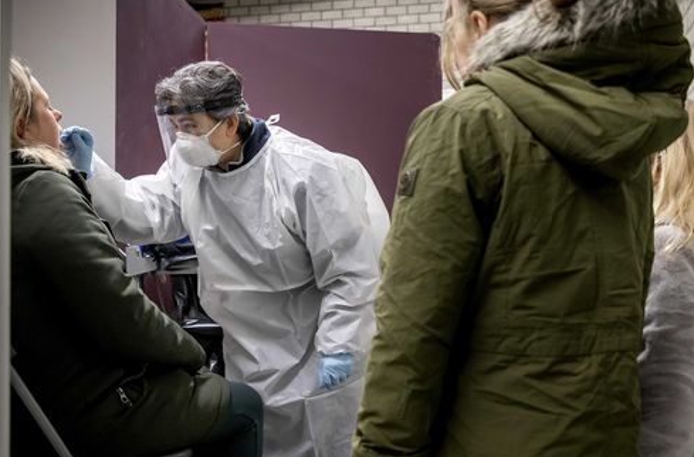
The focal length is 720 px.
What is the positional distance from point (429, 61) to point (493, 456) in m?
3.53

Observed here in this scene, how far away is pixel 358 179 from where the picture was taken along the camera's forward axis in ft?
7.30

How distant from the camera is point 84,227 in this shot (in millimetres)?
1367

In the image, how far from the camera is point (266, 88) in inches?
153

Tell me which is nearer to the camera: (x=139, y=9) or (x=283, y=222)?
(x=283, y=222)

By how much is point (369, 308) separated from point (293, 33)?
7.49 ft

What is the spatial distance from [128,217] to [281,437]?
0.81 metres

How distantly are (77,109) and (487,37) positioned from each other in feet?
6.00

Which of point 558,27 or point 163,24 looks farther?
point 163,24

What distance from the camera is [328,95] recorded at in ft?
13.1

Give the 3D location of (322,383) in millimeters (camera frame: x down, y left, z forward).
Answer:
(438, 68, 2003)

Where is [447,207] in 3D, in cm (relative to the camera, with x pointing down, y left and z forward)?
(-2, -11, 80)

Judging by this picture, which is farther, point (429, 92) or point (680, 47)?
point (429, 92)

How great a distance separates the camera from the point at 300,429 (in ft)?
6.77

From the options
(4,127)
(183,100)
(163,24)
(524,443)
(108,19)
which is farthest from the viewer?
(163,24)

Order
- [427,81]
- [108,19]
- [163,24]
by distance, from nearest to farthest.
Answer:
1. [108,19]
2. [163,24]
3. [427,81]

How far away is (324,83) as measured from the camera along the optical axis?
396 centimetres

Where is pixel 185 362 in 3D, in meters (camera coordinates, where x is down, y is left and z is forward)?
(0.28, 0.34, 1.52)

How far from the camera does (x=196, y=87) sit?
2043mm

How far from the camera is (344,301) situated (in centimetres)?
201

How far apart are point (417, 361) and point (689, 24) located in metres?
3.19

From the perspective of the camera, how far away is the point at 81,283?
4.42 ft

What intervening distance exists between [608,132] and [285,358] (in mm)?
1457
